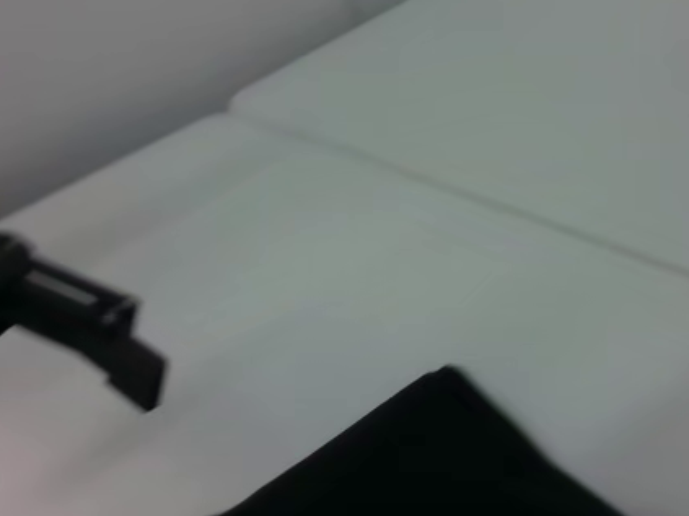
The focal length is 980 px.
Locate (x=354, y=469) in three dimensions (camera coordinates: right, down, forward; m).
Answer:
(0.004, 0.093, 0.434)

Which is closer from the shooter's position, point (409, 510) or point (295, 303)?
point (409, 510)

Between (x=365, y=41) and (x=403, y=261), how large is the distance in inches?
14.92

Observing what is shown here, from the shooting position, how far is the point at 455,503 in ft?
1.314

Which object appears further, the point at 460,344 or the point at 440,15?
the point at 440,15

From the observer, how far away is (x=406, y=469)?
1.393 ft

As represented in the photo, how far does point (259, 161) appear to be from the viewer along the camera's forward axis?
0.744 meters

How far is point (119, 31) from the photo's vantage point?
853 millimetres

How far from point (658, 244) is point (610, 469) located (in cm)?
15.9

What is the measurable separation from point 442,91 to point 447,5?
0.190 meters

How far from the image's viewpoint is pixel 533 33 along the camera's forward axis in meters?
0.801

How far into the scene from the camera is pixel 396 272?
0.562m

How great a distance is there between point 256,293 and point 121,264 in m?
0.128

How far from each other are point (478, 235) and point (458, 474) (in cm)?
19.1

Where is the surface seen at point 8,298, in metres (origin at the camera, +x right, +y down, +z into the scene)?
(-0.121, 0.015, 0.370)

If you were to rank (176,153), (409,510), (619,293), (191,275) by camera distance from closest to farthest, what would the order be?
(409,510) → (619,293) → (191,275) → (176,153)

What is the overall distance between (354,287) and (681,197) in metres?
0.191

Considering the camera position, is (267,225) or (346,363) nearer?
(346,363)

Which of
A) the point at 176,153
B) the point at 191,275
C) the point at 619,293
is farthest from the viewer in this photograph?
the point at 176,153

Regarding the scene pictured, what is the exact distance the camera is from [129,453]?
496 millimetres

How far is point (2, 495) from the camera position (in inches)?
19.64

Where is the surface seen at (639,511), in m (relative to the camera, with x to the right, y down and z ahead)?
(0.113, 0.097, 0.375)

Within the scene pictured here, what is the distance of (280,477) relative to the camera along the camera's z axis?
0.440m
